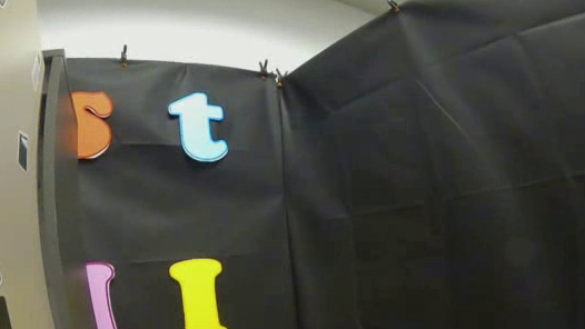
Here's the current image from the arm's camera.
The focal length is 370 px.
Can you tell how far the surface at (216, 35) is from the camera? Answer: approx. 132.3 cm
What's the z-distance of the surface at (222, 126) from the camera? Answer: approx. 116.4 cm
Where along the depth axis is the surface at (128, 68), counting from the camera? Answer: approx. 103.9 cm
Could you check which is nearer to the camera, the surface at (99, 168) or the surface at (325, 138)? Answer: the surface at (99, 168)
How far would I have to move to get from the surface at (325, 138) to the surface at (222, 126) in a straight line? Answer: approx. 34.3 cm
